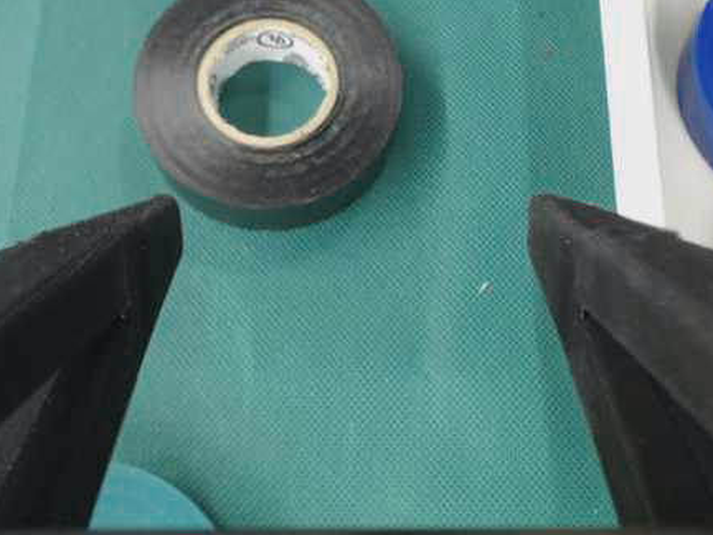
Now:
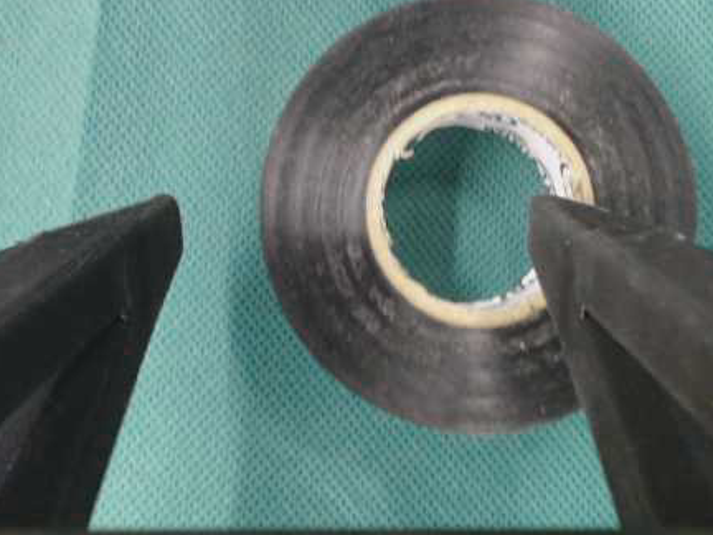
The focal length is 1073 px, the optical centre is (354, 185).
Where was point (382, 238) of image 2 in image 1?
[209, 103]
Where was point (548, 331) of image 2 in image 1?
[315, 147]
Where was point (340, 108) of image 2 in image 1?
[180, 32]
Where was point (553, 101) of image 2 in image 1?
[310, 19]
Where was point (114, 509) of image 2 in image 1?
hidden
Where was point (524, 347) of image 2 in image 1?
[300, 157]
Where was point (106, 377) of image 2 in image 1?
on the gripper
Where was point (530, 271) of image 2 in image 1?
[312, 130]
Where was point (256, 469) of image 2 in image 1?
hidden
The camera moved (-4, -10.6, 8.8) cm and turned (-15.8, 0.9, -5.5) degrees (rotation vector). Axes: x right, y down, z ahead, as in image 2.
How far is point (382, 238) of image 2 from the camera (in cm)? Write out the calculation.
In image 1: (209, 103)
Lens distortion: small
Without the rotation = (209, 103) rotated by (15.8, -0.9, 5.5) degrees = (206, -225)
Disparity in y = -225 − 238 = -463 px
Pixels from centre = -225 − 185 = -410 px
Depth = (focal length × move down − pixels from centre × move ahead) / disparity = (1073 × (-10.6) − (-410) × 8.8) / (-463) = (-11373.8 − (-3608)) / (-463) = -7765.8 / (-463) = 16.8 cm
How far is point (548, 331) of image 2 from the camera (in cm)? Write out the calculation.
In image 1: (315, 147)
Lens distortion: small
Without the rotation = (315, 147) rotated by (15.8, -0.9, 5.5) degrees = (314, -164)
Disparity in y = -164 − 331 = -495 px
Pixels from centre = -164 − 185 = -349 px
Depth = (focal length × move down − pixels from centre × move ahead) / disparity = (1073 × (-10.6) − (-349) × 8.8) / (-495) = (-11373.8 − (-3071.2)) / (-495) = -8302.6 / (-495) = 16.8 cm
